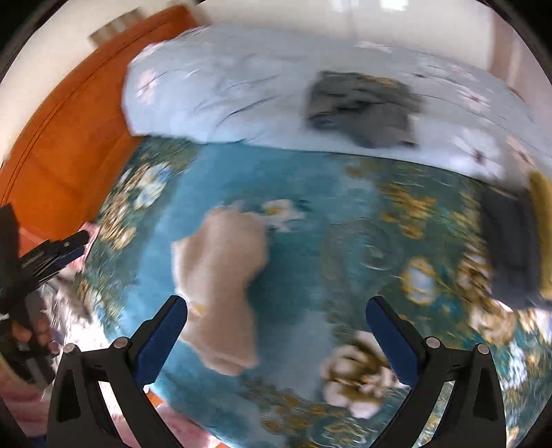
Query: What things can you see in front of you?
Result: I can see a bed with floral bedding, a crumpled beige cloth, a crumpled grey cloth, some dark folded fabric, a curved brown wooden panel and my dark gripper fingers.
Query: Please report the distance between the lens and the blanket @ x=311, y=269. A rough figure will do. Reply in plain English.
Result: The camera is separated from the blanket @ x=311, y=269 by 39 cm.
Query: Depth of the point at x=333, y=288 from the viewer? A rough figure will do. Reply in plain English.
Result: The point at x=333, y=288 has a depth from the camera of 36 cm.
Query: At what distance from the camera does the point at x=309, y=196 appear? A rough figure will do. Reply in plain English.
Result: The depth of the point at x=309, y=196 is 45 cm.
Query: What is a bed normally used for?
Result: Sleeping or resting on.
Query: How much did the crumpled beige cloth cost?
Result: I can't tell what the beige cloth cost just from looking at it.
